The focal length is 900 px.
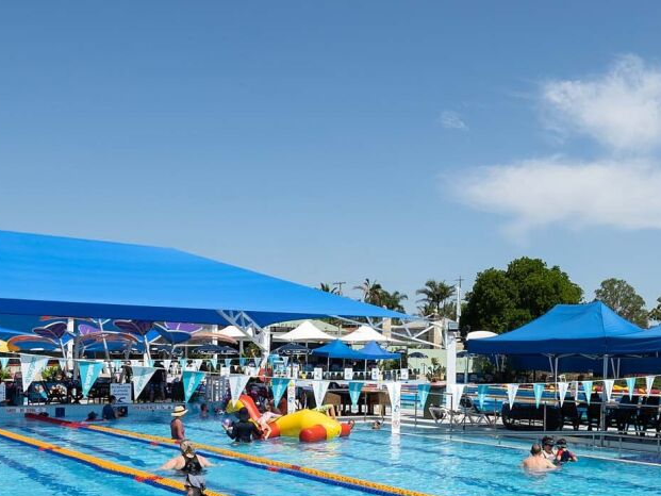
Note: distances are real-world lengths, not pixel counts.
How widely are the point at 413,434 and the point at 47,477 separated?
8669mm

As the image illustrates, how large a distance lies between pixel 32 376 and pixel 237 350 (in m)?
28.8

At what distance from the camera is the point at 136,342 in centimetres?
4176

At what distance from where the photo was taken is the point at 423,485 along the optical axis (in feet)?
44.7

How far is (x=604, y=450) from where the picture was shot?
16858 millimetres

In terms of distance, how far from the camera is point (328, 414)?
926 inches

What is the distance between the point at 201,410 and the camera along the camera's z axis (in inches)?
1070

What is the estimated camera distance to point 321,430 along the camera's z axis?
19849mm

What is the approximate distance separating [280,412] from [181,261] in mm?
5945

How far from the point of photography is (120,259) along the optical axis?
2534 centimetres

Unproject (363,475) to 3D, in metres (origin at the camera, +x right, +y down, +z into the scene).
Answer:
(0.57, 3.74, 14.85)

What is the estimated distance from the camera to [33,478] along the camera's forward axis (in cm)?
1505

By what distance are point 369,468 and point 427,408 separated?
887cm

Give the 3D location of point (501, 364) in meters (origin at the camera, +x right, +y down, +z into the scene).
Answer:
(9.07, 6.21, 46.90)

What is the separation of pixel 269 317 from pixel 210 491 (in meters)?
10.5

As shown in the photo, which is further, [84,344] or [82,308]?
[84,344]

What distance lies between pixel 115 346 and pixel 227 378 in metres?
21.7

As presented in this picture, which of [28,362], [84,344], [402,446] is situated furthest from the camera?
[84,344]

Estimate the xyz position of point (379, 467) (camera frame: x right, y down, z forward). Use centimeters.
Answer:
(88, 384, 1572)

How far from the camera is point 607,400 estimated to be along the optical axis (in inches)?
757

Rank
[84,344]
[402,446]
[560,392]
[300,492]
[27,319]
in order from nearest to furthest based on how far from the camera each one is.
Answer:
[300,492] → [402,446] → [560,392] → [27,319] → [84,344]

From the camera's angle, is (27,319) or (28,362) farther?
(27,319)
